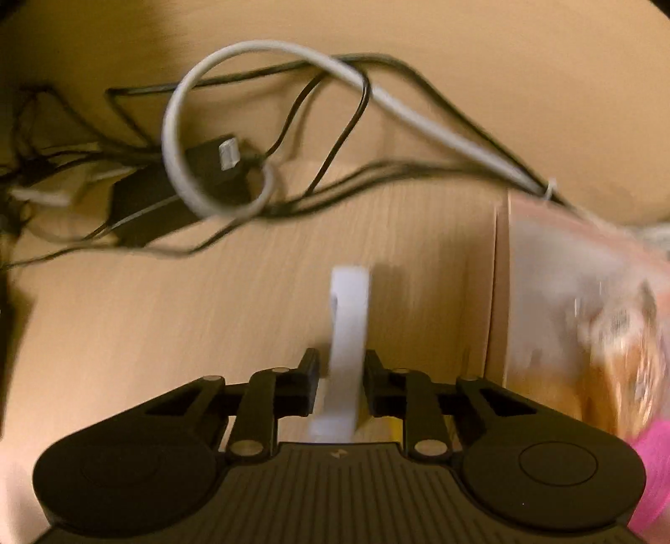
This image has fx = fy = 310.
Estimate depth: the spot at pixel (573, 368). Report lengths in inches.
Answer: Roughly 5.1 in from the viewpoint.
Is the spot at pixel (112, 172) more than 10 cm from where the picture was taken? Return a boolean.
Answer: True
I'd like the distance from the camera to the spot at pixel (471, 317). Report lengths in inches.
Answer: Around 6.7 in.
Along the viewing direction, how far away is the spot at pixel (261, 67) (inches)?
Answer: About 7.0 in from the camera.
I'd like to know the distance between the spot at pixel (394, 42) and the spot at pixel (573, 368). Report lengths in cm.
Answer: Estimated: 22.0 cm.
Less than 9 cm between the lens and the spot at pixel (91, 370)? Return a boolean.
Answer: False
